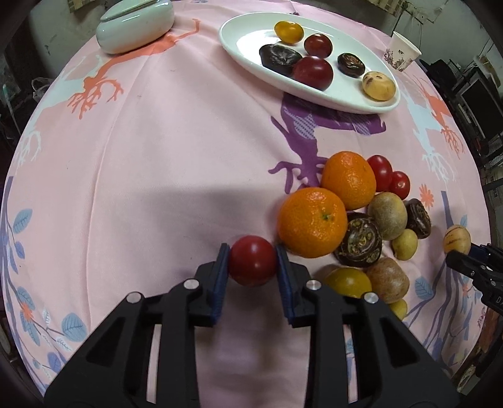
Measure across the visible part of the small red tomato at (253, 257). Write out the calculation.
Real span ≈ 3.2 cm
Opposite edges: (250, 287), (256, 235)
Span in the image = sqrt((256 - 250)^2 + (287 - 235)^2) = 52 px
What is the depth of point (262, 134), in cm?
15.2
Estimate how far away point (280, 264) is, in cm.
9.9
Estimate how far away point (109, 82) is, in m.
0.161
